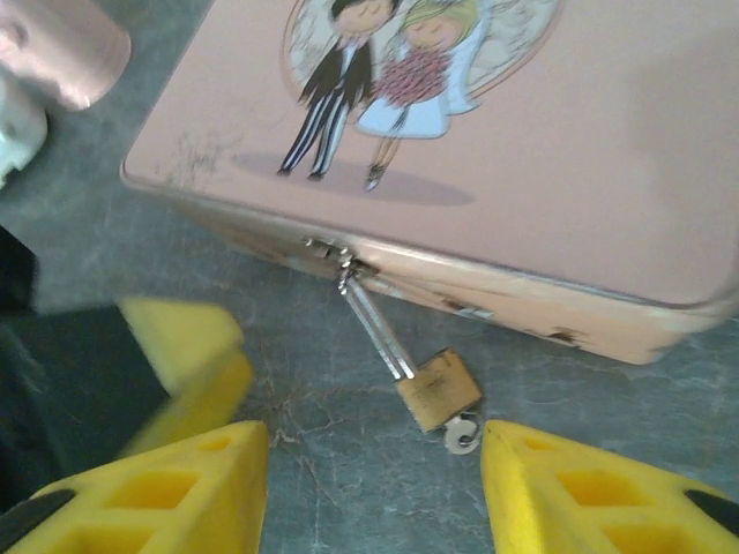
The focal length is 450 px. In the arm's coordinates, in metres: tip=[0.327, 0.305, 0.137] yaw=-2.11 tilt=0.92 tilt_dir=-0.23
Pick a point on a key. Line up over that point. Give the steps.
Key: pixel (462, 435)
Going straight down, the gripper lands at: (425, 448)
Offset right in the image ≈ -0.006 m (measured in the arm's xy plane; from this camera angle, the point appears right of the landing spot)
Offset up in the image ≈ 0.008 m
Image right, in the arm's axes = (cos(yaw), sin(yaw)) = (cos(-2.11), sin(-2.11)) = (-0.513, -0.858)
Image up, in the arm's axes = (-sin(yaw), cos(yaw)) = (0.858, -0.513)
Move = offset right · image right + offset up · image up = -0.006 · (-0.513, -0.858) + 0.008 · (0.858, -0.513) = (0.010, 0.001) m
Target = tip + move = (0.327, 0.305) + (0.010, 0.001) = (0.337, 0.306) m
Distance to move = √(0.010² + 0.001²) = 0.010 m
Lined up before moving (within 0.02 m)? 0.010 < 0.02, so yes
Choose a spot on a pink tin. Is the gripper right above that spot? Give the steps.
Pink tin: pixel (554, 173)
Going straight down, the gripper lands at: (425, 448)
Offset right in the image ≈ 0.046 m
Offset up in the image ≈ 0.077 m
Image right, in the arm's axes = (cos(yaw), sin(yaw)) = (cos(-2.11), sin(-2.11)) = (-0.513, -0.858)
Image up, in the arm's axes = (-sin(yaw), cos(yaw)) = (0.858, -0.513)
Move = offset right · image right + offset up · image up = 0.046 · (-0.513, -0.858) + 0.077 · (0.858, -0.513) = (0.042, -0.079) m
Target = tip + move = (0.327, 0.305) + (0.042, -0.079) = (0.369, 0.226) m
Distance to move = √(0.042² + (-0.079)²) = 0.089 m
Lined up (within 0.02 m)? 0.089 ≥ 0.02, so no
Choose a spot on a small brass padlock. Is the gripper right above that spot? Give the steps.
Small brass padlock: pixel (440, 389)
Going straight down, the gripper lands at: (425, 448)
Offset right in the image ≈ -0.010 m (measured in the arm's xy plane; from this camera angle, the point appears right of the landing spot)
Offset up in the image ≈ 0.027 m
Image right, in the arm's axes = (cos(yaw), sin(yaw)) = (cos(-2.11), sin(-2.11)) = (-0.513, -0.858)
Image up, in the arm's axes = (-sin(yaw), cos(yaw)) = (0.858, -0.513)
Move = offset right · image right + offset up · image up = -0.010 · (-0.513, -0.858) + 0.027 · (0.858, -0.513) = (0.028, -0.005) m
Target = tip + move = (0.327, 0.305) + (0.028, -0.005) = (0.355, 0.300) m
Distance to move = √(0.028² + (-0.005)²) = 0.028 m
Lined up (within 0.02 m)? 0.028 ≥ 0.02, so no
